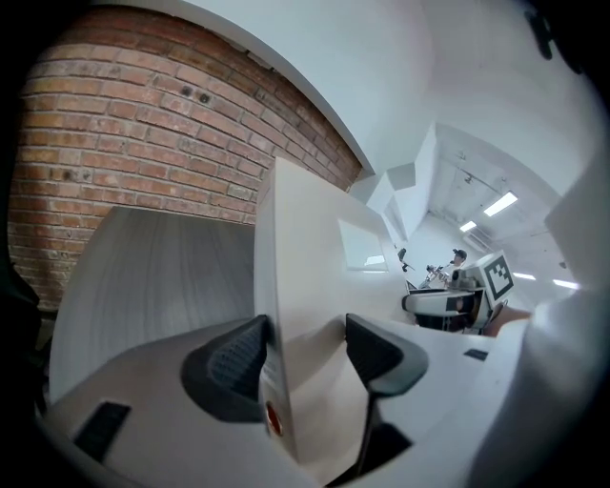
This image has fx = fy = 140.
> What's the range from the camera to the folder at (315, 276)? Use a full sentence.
The folder at (315, 276) appears at a camera distance of 3.8 inches.
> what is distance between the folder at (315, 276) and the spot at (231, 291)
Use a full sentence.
Going straight from the folder at (315, 276) to the spot at (231, 291) covers 12.5 inches.
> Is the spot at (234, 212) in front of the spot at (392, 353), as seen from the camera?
no
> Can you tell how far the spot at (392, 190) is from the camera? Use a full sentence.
The depth of the spot at (392, 190) is 45.0 inches.
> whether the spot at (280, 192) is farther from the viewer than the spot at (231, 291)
no
